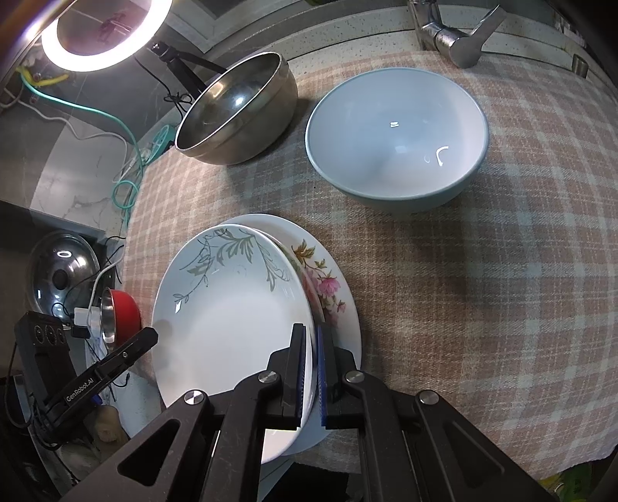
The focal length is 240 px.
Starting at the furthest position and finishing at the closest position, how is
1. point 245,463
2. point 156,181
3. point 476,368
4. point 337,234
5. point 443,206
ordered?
point 156,181 → point 337,234 → point 443,206 → point 476,368 → point 245,463

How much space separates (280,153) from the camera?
22.0 centimetres

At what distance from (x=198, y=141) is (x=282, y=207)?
0.452 feet

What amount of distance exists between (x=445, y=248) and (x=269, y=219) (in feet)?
0.429

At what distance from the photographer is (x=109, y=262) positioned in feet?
1.698

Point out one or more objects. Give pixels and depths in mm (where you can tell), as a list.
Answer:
- pale green bowl (397, 138): 147 mm
- tap (455, 34)
- ring light (105, 34)
- steel bowl (239, 112): 152 mm
- pot lid (62, 270)

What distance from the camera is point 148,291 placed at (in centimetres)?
31.1

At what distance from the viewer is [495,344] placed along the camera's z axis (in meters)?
0.116

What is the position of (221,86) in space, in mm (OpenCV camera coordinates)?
(-110, -225, 218)

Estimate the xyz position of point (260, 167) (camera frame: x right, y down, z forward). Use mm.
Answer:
(-51, -105, 230)

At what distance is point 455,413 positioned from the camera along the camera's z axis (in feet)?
0.174

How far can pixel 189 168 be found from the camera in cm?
30.8

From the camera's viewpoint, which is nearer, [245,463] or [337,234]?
[245,463]

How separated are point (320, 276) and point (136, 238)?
404mm

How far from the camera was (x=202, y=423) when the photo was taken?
56 millimetres

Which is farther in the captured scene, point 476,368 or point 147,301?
point 147,301

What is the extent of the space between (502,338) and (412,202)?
0.112 metres

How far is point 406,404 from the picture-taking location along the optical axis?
0.214 feet
